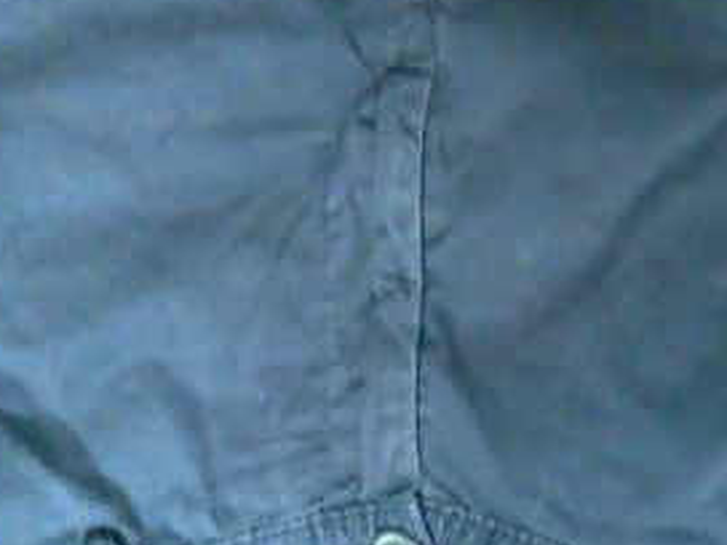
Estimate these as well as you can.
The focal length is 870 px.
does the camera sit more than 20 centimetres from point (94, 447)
Yes
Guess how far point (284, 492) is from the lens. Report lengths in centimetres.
27.9
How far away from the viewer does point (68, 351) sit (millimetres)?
271
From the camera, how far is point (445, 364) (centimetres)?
26.8
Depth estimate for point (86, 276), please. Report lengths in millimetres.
268
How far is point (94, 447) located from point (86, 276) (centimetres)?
5.6
